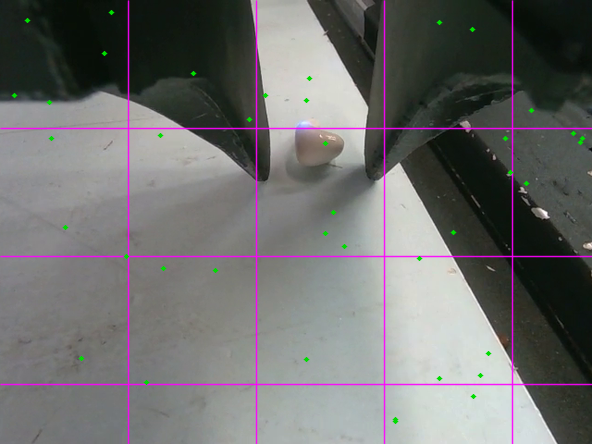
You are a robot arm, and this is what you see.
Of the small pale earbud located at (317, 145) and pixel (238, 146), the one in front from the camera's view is pixel (238, 146).
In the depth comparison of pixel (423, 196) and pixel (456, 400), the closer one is pixel (456, 400).
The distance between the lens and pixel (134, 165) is 6 in.
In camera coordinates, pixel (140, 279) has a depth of 5 in.
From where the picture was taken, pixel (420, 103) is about 3 in away.
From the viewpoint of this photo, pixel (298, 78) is 8 in away.
